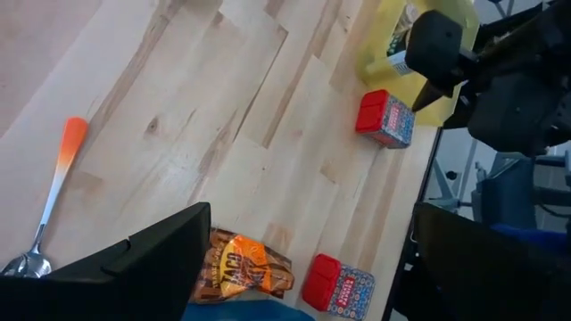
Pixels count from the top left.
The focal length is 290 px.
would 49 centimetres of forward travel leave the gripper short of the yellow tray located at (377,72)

Nope.

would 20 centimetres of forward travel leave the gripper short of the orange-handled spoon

Nope.

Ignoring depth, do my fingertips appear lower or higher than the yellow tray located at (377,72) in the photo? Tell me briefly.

The fingertips are lower in the photo.

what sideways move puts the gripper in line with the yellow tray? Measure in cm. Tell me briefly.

Approximately 12.1 centimetres right.

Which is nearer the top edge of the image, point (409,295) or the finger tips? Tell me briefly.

The finger tips are closer to the top edge than point (409,295).

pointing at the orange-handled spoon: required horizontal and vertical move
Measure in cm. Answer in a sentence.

It needs 21.8 centimetres left and 10.1 centimetres down.

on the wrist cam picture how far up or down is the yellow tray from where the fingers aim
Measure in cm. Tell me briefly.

Looks like 3.6 centimetres up.

